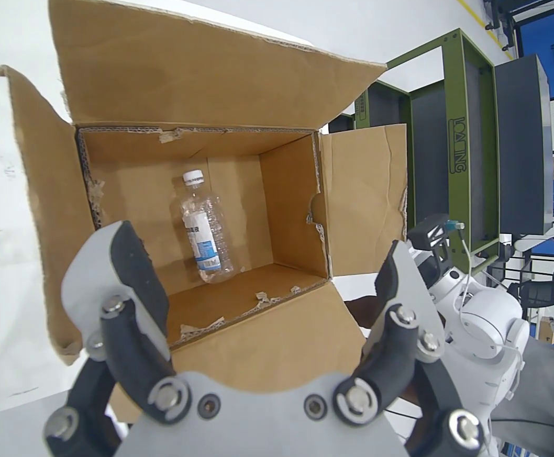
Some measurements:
(1) Please report the distance between the lens and the bottle at (202, 237).
Solution: 375 mm
(2) how far away is the surface at (217, 142) from the camera in this shot
Solution: 340 mm
(3) What's the z-distance of the surface at (386, 243) from the camera?
Solution: 397 mm
(4) Tell me the distance from the viewpoint to the surface at (439, 288).
Solution: 428 mm
(5) Can you tell how far the surface at (143, 389) is from the camera?
Solution: 61 mm
(6) distance camera the surface at (460, 80)
Solution: 697 mm
